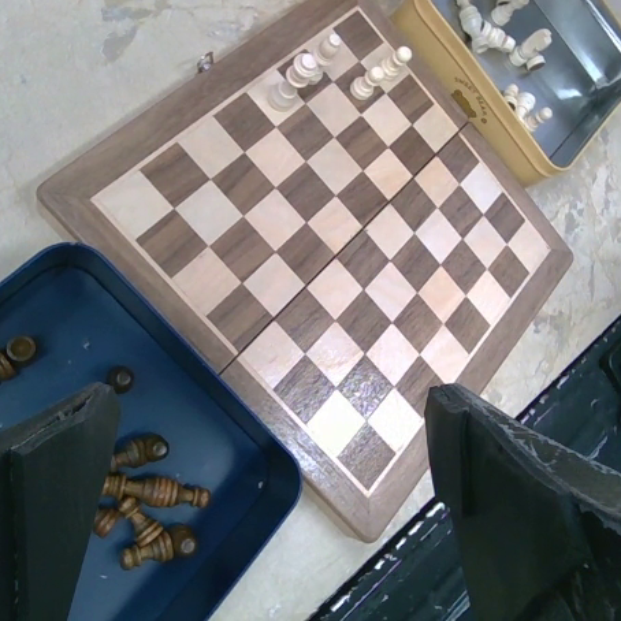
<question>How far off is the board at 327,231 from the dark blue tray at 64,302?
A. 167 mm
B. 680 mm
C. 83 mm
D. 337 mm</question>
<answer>A</answer>
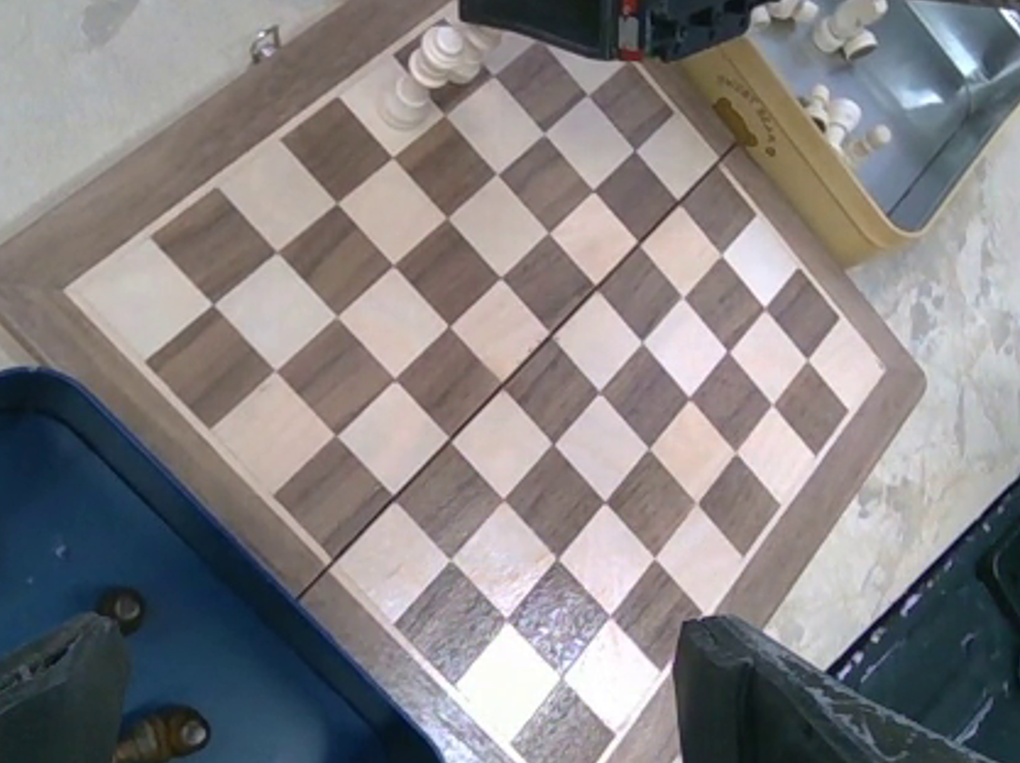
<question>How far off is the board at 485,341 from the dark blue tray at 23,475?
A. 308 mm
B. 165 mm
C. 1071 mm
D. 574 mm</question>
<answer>B</answer>
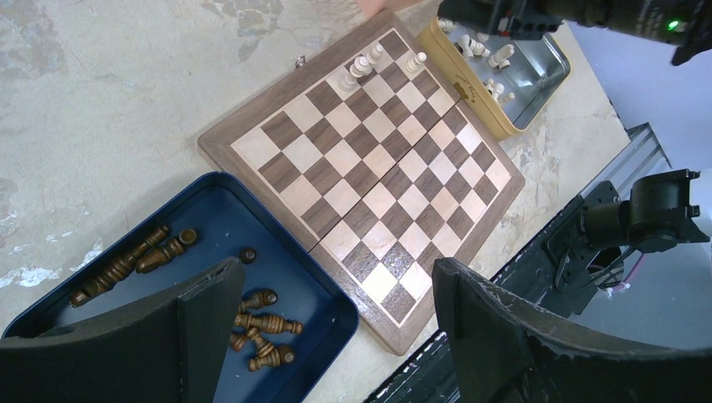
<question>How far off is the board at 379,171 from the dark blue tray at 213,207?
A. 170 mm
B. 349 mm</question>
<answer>A</answer>
